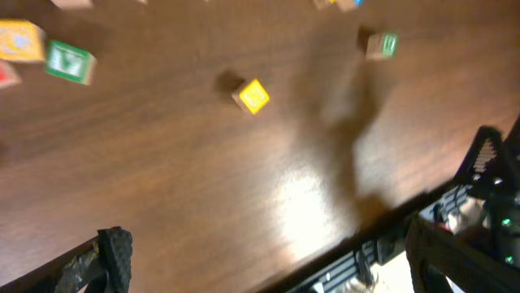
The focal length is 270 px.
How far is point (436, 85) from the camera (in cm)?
51.5
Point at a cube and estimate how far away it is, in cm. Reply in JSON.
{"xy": [382, 47], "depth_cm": 40.0}
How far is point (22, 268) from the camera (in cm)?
28.0
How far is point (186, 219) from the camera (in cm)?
34.9
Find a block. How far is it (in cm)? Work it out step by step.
Location: (71, 62)
Opposite edges: (65, 78), (74, 47)
Size in the image = √((74 − 65)² + (78 − 47)²) = 32 px
Actual size ≈ 3.0 cm
Depth = focal length × actual size ÷ size in the image = 270 × 3.0 ÷ 32 = 25.3 cm
